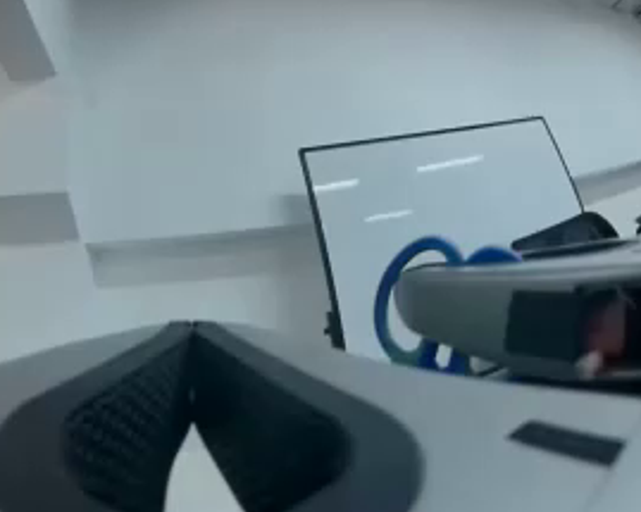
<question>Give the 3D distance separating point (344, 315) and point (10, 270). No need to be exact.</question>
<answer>4 feet.</answer>
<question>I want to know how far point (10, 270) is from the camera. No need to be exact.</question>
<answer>3 feet.</answer>
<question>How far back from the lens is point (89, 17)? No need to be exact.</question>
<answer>4 feet.</answer>
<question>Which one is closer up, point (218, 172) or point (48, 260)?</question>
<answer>Point (48, 260).</answer>
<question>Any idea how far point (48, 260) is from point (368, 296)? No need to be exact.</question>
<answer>4 feet.</answer>
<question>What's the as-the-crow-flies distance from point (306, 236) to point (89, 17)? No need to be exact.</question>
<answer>5 feet.</answer>
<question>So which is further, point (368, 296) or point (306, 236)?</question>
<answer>Point (306, 236).</answer>
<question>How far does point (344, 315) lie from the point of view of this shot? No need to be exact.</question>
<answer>4 feet.</answer>
